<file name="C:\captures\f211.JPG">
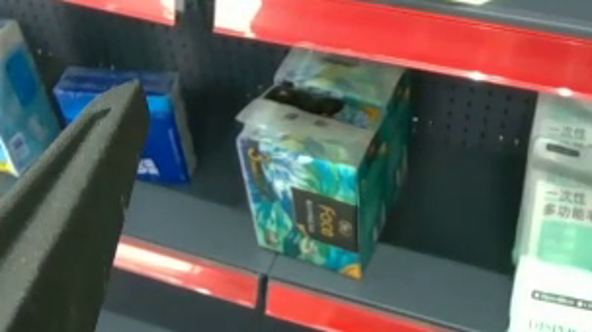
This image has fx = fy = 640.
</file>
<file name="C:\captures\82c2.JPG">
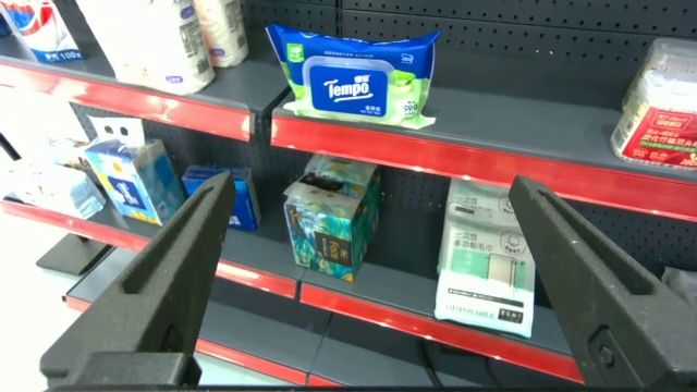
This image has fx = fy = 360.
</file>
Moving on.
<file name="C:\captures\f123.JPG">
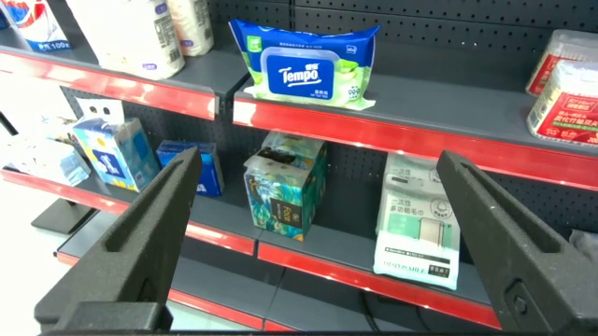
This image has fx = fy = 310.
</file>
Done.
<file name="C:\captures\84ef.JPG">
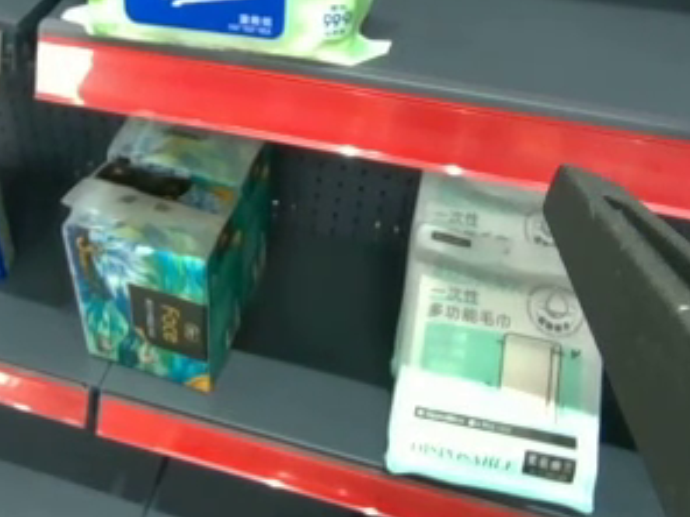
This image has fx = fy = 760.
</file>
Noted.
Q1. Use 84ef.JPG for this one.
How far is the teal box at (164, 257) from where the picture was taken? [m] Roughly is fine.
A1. 0.61m

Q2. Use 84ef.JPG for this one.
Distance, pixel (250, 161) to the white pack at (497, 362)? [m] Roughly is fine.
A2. 0.28m

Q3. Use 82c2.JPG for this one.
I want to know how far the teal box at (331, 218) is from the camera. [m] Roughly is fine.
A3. 0.62m

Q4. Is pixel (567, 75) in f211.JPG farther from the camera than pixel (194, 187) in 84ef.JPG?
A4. no

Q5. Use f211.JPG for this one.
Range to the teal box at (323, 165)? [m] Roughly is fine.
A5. 0.62m

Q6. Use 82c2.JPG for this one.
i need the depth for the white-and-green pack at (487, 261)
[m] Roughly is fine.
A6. 0.68m

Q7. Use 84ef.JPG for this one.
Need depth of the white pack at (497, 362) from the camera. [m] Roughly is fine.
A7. 0.72m

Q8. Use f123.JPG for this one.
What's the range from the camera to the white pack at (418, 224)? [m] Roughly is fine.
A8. 0.68m

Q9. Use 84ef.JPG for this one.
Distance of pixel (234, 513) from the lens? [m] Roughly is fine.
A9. 1.00m

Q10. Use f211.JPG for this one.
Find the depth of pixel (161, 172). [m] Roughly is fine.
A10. 0.84m

